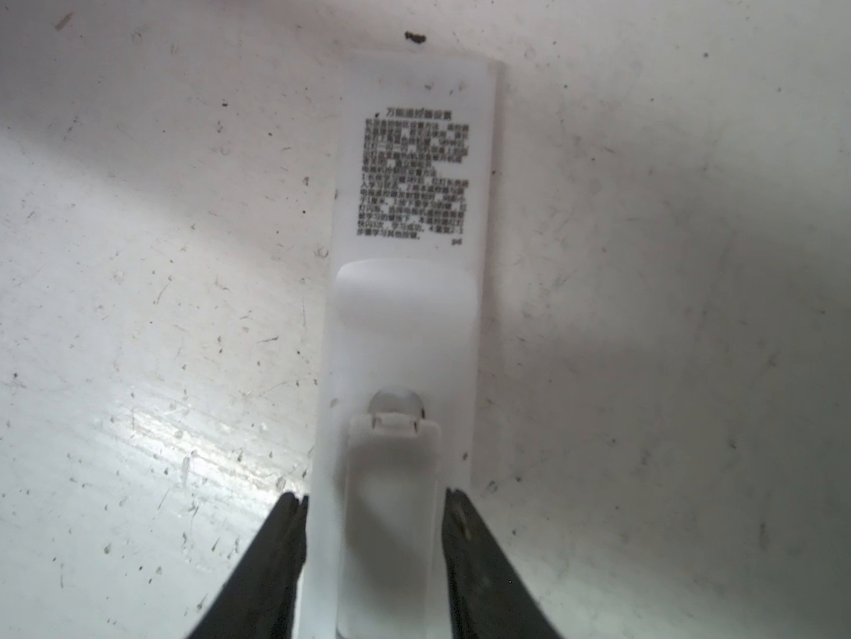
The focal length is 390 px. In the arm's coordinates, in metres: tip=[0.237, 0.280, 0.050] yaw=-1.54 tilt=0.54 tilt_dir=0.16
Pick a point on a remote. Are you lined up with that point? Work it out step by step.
Remote: pixel (412, 306)
Going straight down, the gripper lands at: (373, 485)
Gap right in the image ~ 0.011 m
Gap up in the image ~ 0.046 m
Image right, in the arm's axes = (cos(yaw), sin(yaw)) = (cos(-1.54), sin(-1.54)) = (0.031, -1.000)
Image up, in the arm's axes = (-sin(yaw), cos(yaw)) = (1.000, 0.031)
Move = gap right * image right + gap up * image up = 0.011 * (0.031, -1.000) + 0.046 * (1.000, 0.031) = (0.046, -0.010) m
New position = tip + move = (0.237, 0.280) + (0.046, -0.010) = (0.283, 0.270) m
Distance to move = sqrt(0.046**2 + (-0.010)**2) = 0.047 m
Lined up (within 0.02 m)? 0.047 >= 0.02, so no
